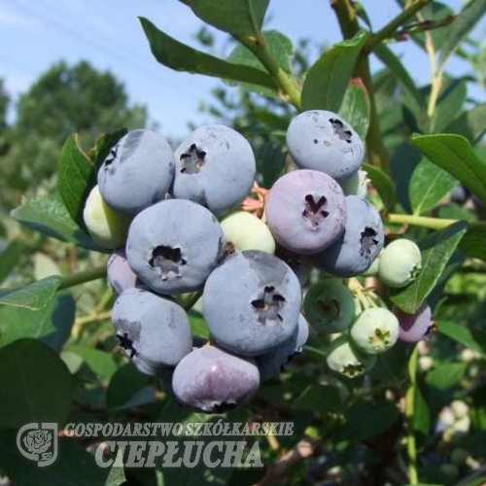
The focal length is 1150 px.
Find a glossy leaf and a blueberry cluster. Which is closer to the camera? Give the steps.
Glossy leaf: at (199, 59), depth ≈ 24.7 cm
Blueberry cluster: at (238, 257), depth ≈ 19.5 cm
Depths: 19.5 < 24.7
Answer: blueberry cluster
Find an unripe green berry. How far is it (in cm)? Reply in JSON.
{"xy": [104, 222], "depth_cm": 21.2}
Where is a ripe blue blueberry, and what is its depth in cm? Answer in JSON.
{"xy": [252, 302], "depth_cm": 19.2}
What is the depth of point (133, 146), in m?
0.202
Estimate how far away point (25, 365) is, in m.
0.246
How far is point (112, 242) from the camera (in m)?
0.214
